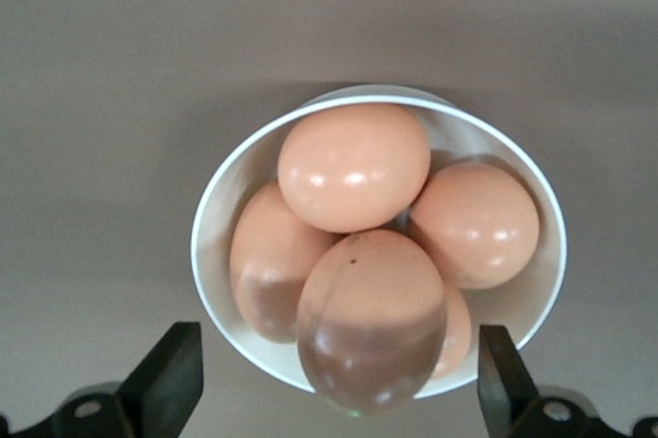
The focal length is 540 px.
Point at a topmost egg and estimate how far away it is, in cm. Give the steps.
Location: (370, 318)
Opposite edges: (372, 231), (372, 413)
Size in the image = 413 - 231 = 182 px
Physical size ~ 4.9 cm
Distance from the camera = focal length * physical size / size in the image = 540 * 4.9 / 182 = 14.5 cm
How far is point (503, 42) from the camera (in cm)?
19.0
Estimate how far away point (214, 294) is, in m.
0.178
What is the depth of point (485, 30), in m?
0.188
